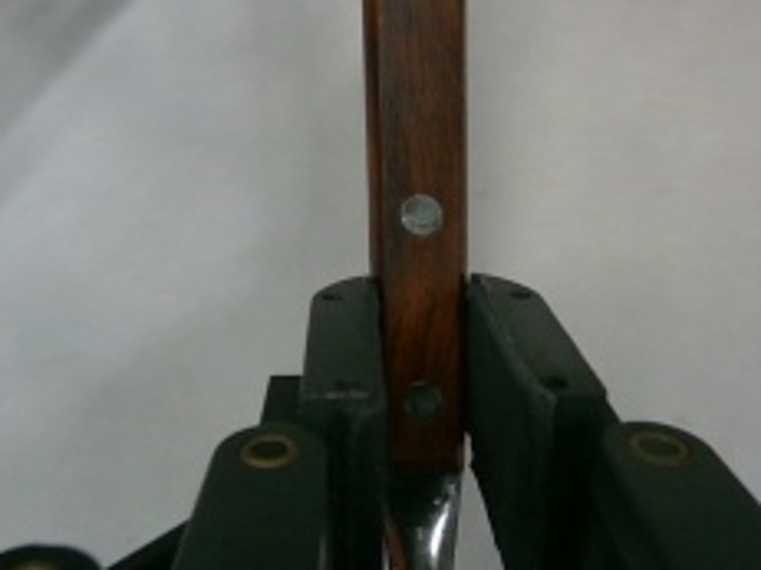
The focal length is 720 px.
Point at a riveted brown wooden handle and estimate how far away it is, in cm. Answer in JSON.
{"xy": [413, 110], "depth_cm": 8.7}
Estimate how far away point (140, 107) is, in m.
0.142
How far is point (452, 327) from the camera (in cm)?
8.8
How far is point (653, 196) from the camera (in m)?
0.139
